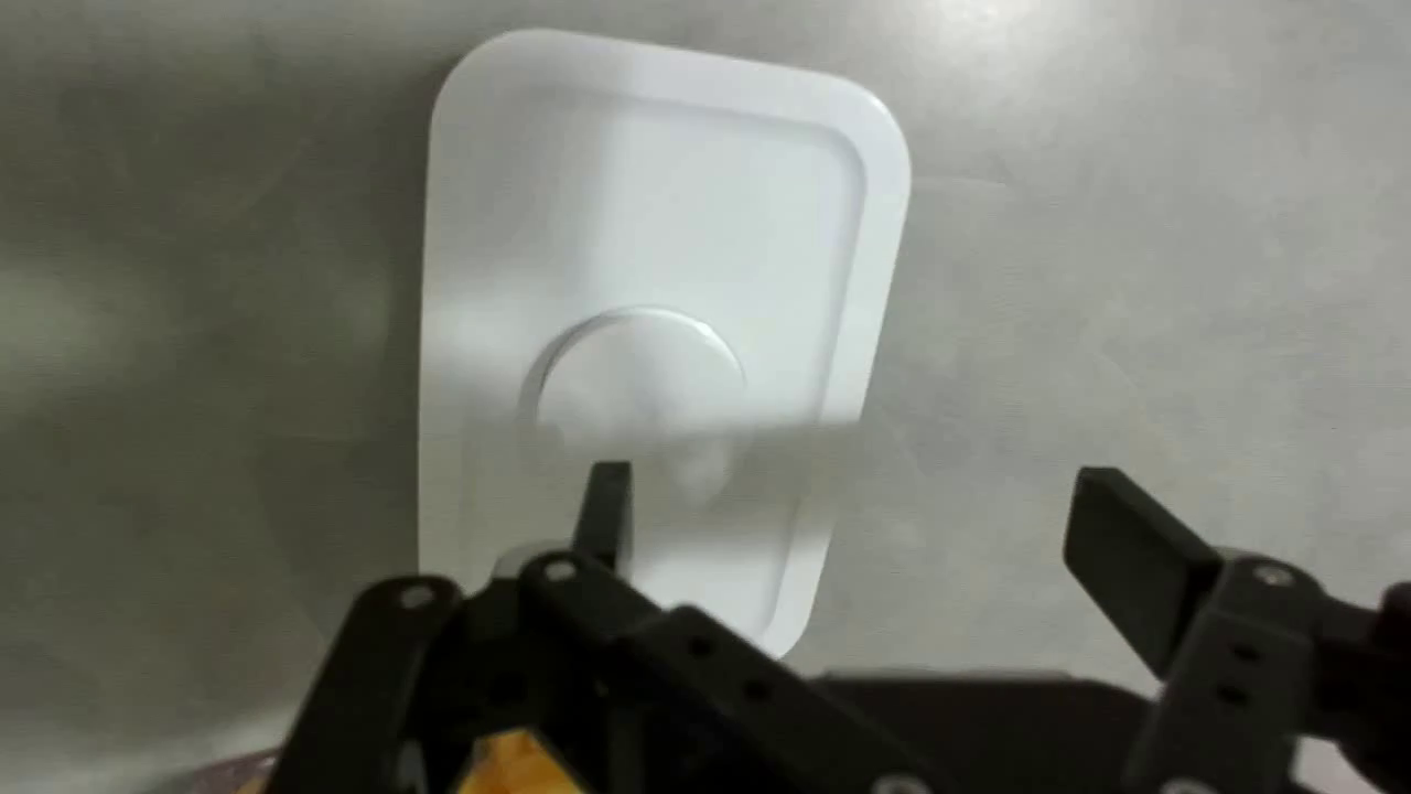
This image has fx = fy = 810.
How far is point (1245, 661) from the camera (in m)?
0.090
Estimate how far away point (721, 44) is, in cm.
19.8
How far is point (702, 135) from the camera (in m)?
0.178
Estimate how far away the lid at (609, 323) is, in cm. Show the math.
True span ≈ 10.6 cm
Opposite edges: (422, 282), (869, 380)
Span in pixels = √((869 − 422)² + (380 − 282)²) = 458 px
Depth = focal length × true span ÷ span in pixels = 810 × 10.6 ÷ 458 = 18.7 cm
